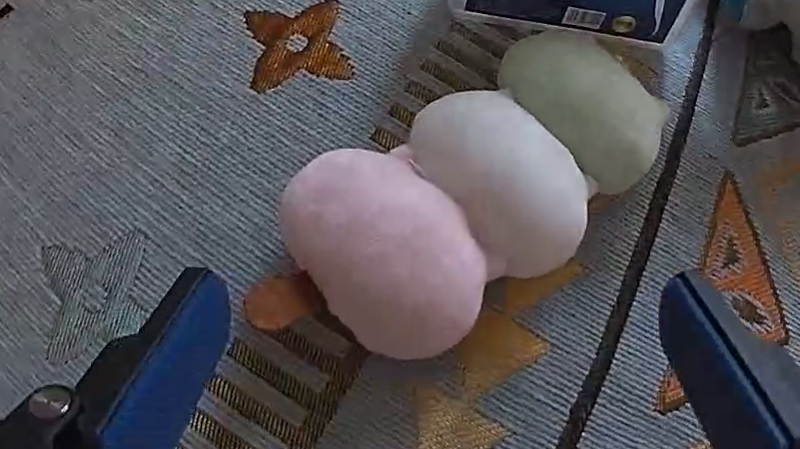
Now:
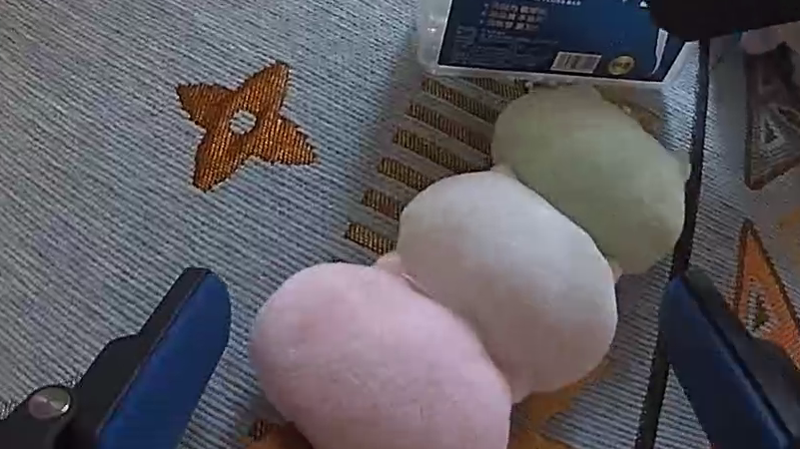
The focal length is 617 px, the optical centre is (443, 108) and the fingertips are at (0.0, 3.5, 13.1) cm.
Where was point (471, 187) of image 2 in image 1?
[473, 102]
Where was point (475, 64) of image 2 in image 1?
[496, 12]
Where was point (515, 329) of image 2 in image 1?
[497, 220]
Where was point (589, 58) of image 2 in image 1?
[595, 14]
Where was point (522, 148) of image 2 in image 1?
[523, 78]
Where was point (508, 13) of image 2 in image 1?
out of view
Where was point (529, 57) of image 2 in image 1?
[543, 10]
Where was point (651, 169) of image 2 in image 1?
[633, 106]
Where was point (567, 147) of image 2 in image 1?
[562, 81]
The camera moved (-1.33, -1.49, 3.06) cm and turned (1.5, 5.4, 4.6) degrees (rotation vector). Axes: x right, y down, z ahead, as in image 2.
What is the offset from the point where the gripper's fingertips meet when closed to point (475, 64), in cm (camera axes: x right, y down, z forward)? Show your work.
In image 1: (496, 12)
Lens distortion: small
Corrected for the turn = (496, 12) rotated by (-1.5, -5.4, -4.6) degrees = (431, 27)
Parallax in x = 431 - 475 = -44 px
Pixels from centre = 431 - 443 = -12 px
Depth = (focal length × move right - pixels from centre × move ahead) / parallax = (617 × (-1.33) - (-12) × 3.06) / (-44) = (-820.61 - (-36.72)) / (-44) = -783.89 / (-44) = 17.8 cm
Right of the camera = (x - centre x) × depth / focal length = (475 - 443) × 17.8 / 617 = 0.9 cm
Down from the camera = (y - centre y) × depth / focal length = (64 - 108) × 17.8 / 617 = -1.3 cm
From the fingertips = (right, down, depth) - fingertips = (0.9, -1.3, 17.8) - (0.0, 3.5, 13.1) = (0.9, -4.8, 4.7) cm
Is that point where the fingertips would close? no
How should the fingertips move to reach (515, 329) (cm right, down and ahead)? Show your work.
In image 1: (497, 220)
Lens distortion: too large to triangulate
Depth by eye ≈ 11.4 cm
Right of the camera ≈ 1.4 cm
Down from the camera ≈ 4.3 cm
From the fingertips = (right, down, depth) - fingertips = (1.4, 4.3, 11.4) - (0.0, 3.5, 13.1) = (1.4, 0.8, -1.7) cm
Is that point where the fingertips would close? yes
